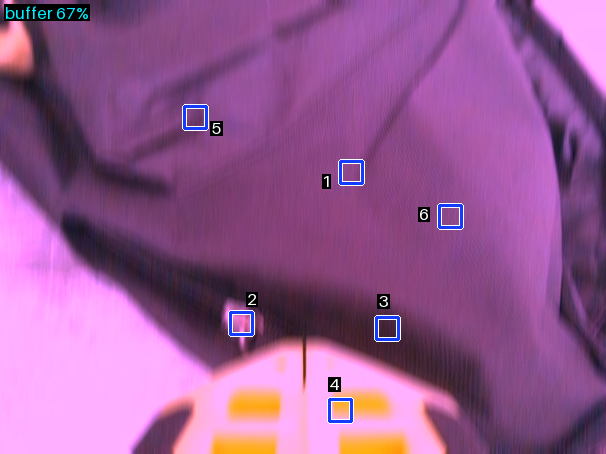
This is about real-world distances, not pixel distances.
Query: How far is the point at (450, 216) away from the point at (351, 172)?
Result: About 4.2 centimetres.
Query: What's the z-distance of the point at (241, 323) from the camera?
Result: About 13.2 centimetres.
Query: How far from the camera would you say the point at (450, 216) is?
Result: About 14.1 centimetres.
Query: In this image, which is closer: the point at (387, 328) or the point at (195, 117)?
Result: The point at (387, 328).
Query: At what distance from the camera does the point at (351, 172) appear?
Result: About 15.0 centimetres.
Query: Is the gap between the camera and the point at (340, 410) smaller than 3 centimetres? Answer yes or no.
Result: No.
